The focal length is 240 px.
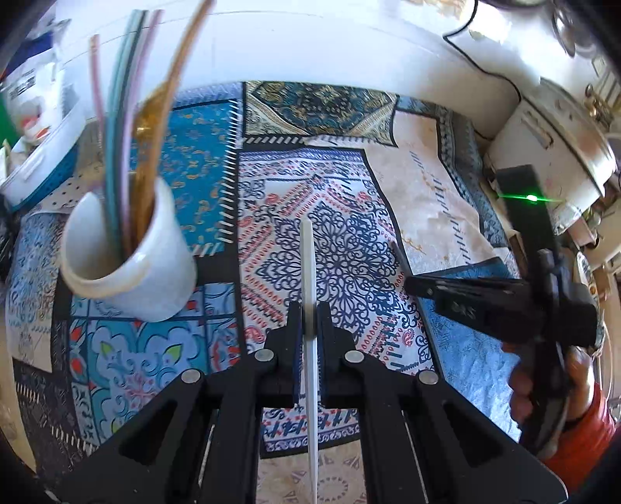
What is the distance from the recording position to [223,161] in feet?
0.871

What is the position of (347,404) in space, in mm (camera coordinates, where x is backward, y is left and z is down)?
(-68, -12, 53)

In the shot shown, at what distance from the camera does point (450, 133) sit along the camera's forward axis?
0.347m

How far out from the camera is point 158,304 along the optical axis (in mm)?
143

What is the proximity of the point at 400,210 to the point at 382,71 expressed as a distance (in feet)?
0.747

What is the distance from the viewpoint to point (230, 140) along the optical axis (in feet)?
0.936

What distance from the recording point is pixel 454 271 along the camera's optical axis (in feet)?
0.820

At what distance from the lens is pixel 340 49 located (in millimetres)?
248

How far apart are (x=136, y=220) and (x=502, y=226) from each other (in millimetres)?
497

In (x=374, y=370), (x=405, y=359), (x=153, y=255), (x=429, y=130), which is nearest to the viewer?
(x=374, y=370)

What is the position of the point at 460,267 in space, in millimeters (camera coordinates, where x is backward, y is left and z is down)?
(-255, -186, 22)

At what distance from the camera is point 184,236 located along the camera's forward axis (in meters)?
0.211

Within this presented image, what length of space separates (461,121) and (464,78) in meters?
0.092

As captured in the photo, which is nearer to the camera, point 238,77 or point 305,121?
point 238,77

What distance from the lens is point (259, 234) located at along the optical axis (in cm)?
22.4

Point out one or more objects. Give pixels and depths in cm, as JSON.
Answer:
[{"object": "white cup", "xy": [128, 268], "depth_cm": 9.6}, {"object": "patterned cloth", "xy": [349, 240], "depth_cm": 24.2}, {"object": "white chopstick", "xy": [309, 279], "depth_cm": 12.1}]

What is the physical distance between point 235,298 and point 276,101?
0.283m

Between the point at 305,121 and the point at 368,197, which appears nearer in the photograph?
the point at 368,197
